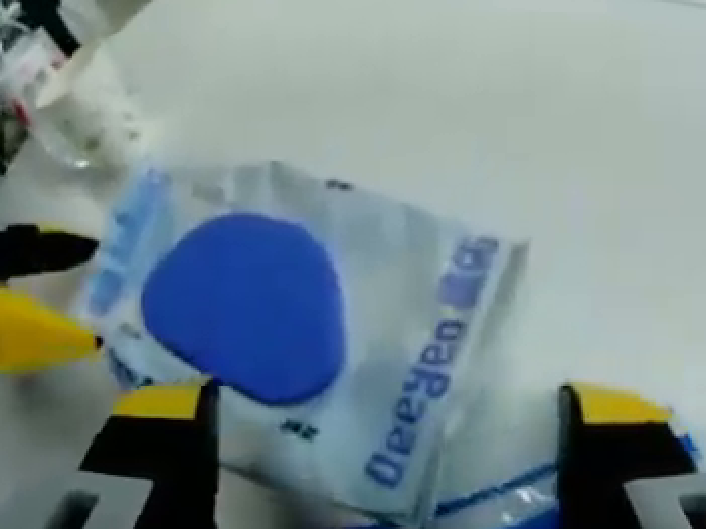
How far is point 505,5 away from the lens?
8.60 inches

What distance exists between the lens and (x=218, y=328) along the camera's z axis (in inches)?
6.67

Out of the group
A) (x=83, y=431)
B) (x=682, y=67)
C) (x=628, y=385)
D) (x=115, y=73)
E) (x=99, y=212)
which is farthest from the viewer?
(x=99, y=212)

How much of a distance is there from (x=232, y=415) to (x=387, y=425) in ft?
0.221

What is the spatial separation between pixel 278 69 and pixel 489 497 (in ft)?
0.887

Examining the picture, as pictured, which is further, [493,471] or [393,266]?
[393,266]

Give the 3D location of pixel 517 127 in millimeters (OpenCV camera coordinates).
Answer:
(74, -60, 175)

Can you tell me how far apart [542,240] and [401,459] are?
0.093 metres

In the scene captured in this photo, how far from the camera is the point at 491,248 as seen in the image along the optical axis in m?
0.140

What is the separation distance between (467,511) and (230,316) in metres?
0.115

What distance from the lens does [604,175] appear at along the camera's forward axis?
0.488 feet

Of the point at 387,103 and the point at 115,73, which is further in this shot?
the point at 115,73

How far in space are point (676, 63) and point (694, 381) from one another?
16.2 cm

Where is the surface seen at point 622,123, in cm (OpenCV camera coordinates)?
(12.0, -5.9, 15.5)

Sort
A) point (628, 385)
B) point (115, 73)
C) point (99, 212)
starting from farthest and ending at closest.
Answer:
point (99, 212)
point (115, 73)
point (628, 385)

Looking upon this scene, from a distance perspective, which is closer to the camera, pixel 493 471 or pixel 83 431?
pixel 493 471

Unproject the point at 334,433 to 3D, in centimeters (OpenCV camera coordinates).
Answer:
(-0.6, 5.6, 13.3)

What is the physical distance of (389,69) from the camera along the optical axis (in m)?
0.224

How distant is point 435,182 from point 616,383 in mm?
110

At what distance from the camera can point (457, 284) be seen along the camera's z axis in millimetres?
139

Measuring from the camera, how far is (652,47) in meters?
0.165

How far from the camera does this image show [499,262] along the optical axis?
0.444 ft

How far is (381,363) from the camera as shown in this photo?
14.1cm
